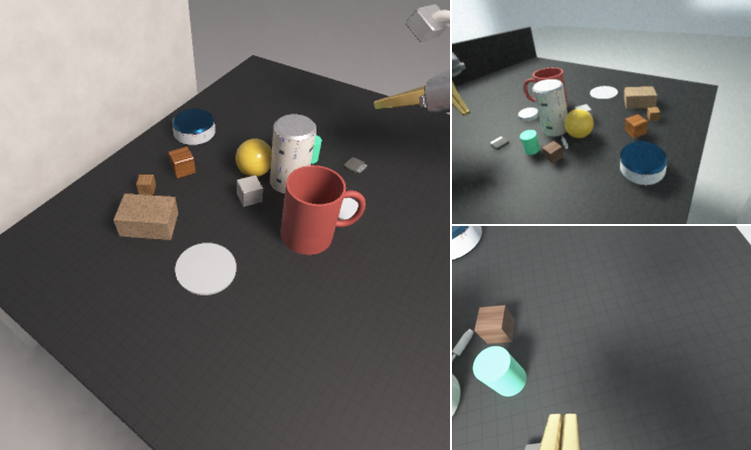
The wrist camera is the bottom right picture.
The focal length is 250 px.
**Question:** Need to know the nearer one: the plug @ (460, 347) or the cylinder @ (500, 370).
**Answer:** the cylinder

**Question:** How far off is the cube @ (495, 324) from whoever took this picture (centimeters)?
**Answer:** 24.0 cm

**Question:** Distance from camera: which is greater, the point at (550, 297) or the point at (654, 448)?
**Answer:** the point at (550, 297)

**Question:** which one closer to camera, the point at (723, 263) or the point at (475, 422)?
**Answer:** the point at (475, 422)

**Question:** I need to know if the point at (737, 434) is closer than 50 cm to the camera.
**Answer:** yes

